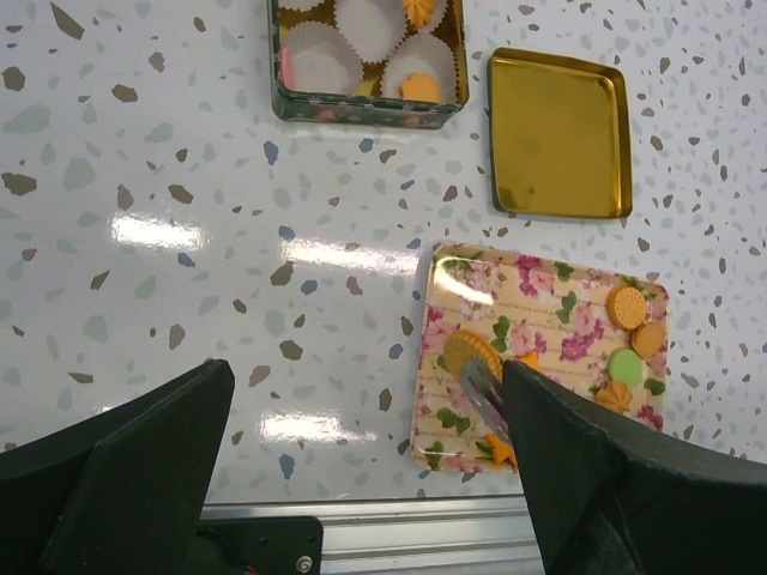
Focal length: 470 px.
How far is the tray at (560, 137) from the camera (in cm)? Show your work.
Actual size ≈ 17.6 cm
Opposite edges: (558, 56), (562, 215)
Apparent size = √((562 − 558)² + (215 − 56)²) = 159 px
Distance from the camera = focal length × actual size ÷ apparent size = 470 × 17.6 ÷ 159 = 52.0 cm
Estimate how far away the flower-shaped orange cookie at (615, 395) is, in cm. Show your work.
Actual size ≈ 3.1 cm
Opposite edges: (602, 389), (629, 402)
Apparent size = √((629 − 602)² + (402 − 389)²) = 30 px
Distance from the camera = focal length × actual size ÷ apparent size = 470 × 3.1 ÷ 30 = 48.6 cm
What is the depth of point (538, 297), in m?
0.486
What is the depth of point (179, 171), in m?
0.389
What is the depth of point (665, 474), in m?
0.063
